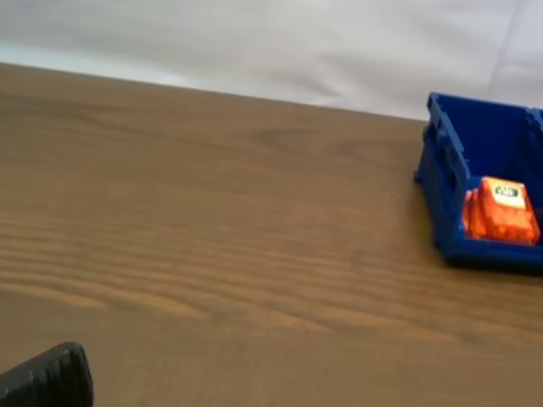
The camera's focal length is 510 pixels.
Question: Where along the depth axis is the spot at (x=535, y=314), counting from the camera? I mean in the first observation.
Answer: roughly 13.6 in

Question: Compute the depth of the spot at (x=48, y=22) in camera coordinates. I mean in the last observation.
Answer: roughly 23.3 in

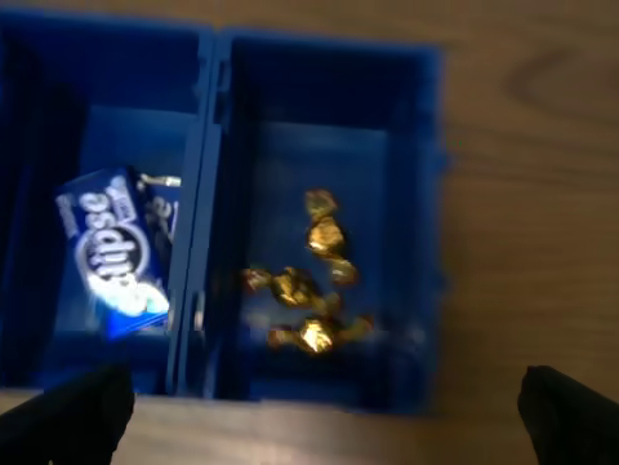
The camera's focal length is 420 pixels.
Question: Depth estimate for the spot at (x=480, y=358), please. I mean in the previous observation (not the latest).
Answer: roughly 12.3 in

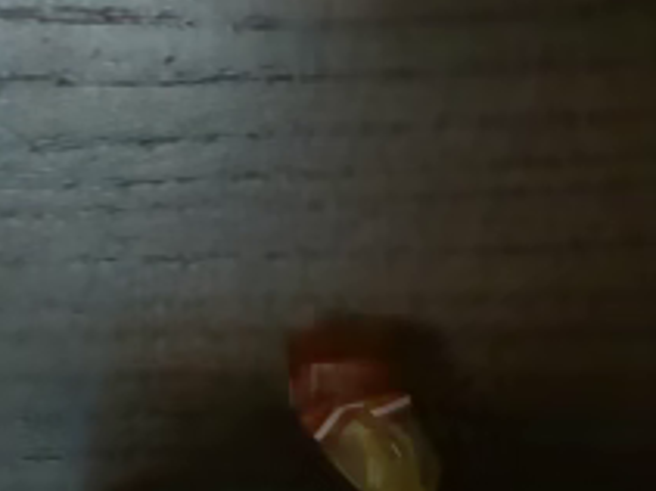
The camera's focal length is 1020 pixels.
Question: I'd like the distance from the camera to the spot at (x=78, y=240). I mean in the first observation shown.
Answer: roughly 14.8 in

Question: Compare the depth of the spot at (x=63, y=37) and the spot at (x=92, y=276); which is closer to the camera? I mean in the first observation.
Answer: the spot at (x=92, y=276)

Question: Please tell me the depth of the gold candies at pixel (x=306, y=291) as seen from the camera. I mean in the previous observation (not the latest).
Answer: roughly 9.4 in

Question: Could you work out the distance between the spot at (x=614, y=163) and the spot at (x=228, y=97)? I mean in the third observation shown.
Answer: roughly 1.3 in

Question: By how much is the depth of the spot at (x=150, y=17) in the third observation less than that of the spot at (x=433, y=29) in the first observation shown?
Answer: 17.8 in

